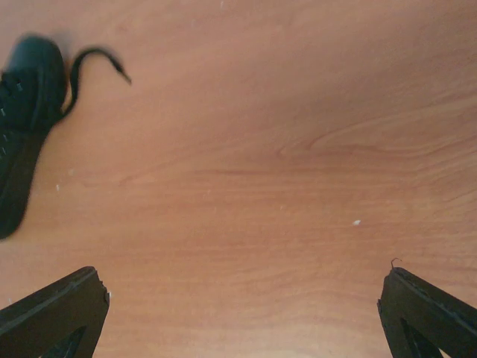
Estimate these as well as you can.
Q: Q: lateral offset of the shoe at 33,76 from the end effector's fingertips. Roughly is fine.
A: Should be 0.24 m to the left.
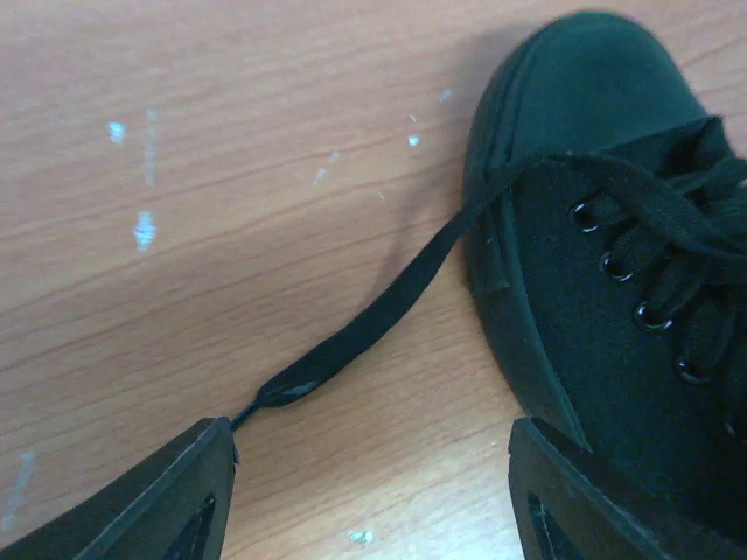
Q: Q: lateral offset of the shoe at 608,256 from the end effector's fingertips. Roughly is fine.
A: Should be 0.07 m to the right.
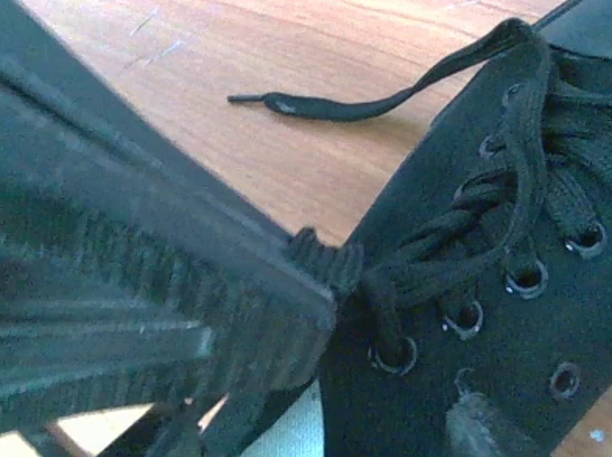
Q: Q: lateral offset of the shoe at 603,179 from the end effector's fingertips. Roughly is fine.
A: Should be 0.06 m to the right.
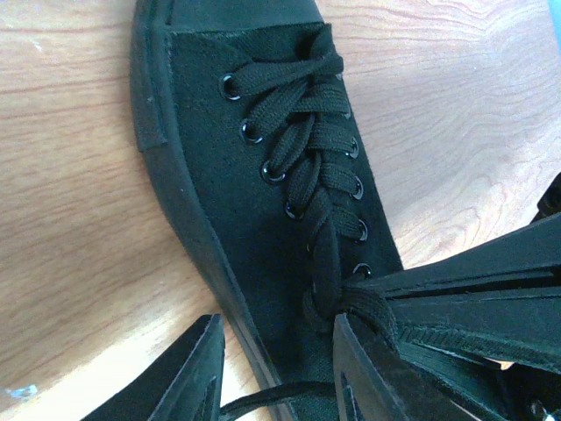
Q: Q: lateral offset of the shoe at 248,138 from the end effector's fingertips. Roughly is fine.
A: Should be 0.01 m to the left.
